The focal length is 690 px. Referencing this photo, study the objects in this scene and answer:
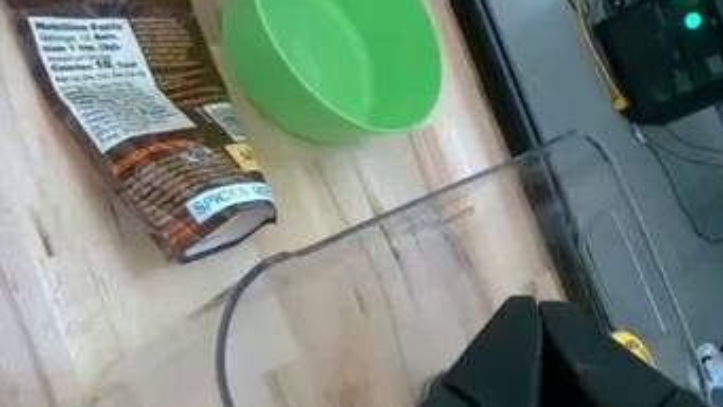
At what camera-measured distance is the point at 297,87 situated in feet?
1.015

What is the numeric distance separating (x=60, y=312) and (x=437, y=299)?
194mm

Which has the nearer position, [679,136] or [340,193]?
[340,193]

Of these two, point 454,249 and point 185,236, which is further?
point 454,249

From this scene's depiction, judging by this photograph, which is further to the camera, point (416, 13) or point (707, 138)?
point (707, 138)

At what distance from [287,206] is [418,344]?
0.331ft

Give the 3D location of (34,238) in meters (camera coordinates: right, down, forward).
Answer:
(-0.112, 0.012, 0.261)

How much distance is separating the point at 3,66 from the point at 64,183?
0.047 m

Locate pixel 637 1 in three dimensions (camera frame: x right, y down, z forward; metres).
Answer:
(1.154, -0.851, 2.744)

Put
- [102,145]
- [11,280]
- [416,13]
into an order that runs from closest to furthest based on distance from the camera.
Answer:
[11,280], [102,145], [416,13]

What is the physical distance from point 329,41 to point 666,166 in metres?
2.922

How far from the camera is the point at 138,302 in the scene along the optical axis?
0.276 meters

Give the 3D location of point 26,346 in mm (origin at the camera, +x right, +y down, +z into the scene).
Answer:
(-109, 48, 248)

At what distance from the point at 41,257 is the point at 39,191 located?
0.080 ft

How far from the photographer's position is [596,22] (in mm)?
2854

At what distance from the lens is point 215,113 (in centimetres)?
31.0

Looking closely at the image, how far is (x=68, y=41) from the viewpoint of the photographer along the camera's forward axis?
0.292m

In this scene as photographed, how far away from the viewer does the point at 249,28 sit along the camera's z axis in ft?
1.020

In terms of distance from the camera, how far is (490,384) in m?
0.072

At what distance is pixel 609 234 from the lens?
37.8cm

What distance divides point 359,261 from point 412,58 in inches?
4.67

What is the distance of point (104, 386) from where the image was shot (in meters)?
0.259

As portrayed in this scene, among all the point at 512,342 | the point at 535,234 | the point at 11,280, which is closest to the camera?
the point at 512,342
